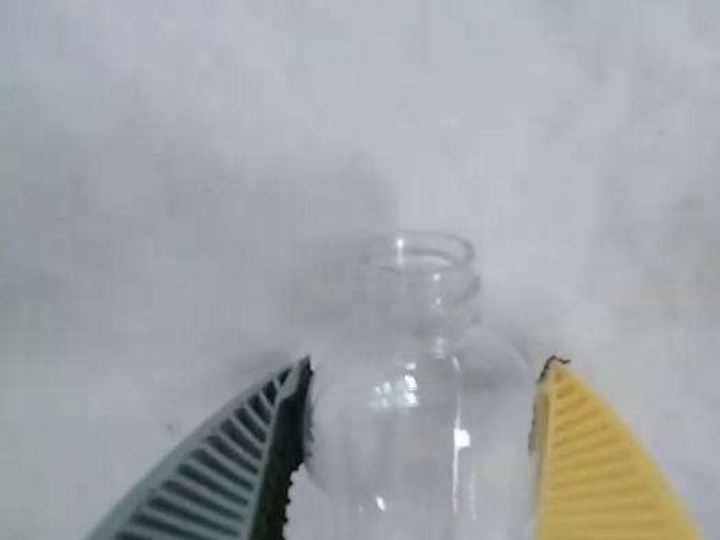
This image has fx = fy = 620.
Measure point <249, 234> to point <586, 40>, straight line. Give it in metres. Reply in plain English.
The vector from point <249, 234> to point <586, 40> has a length of 0.073 m.
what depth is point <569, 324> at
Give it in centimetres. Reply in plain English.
Point <569, 324> has a depth from the camera of 13.2 cm.
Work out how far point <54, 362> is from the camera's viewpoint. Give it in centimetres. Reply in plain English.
In camera coordinates, point <54, 362> has a depth of 13.9 cm.
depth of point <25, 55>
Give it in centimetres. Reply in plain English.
Relative to the camera, point <25, 55> sits at a depth of 11.4 cm.
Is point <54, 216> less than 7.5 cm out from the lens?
No.
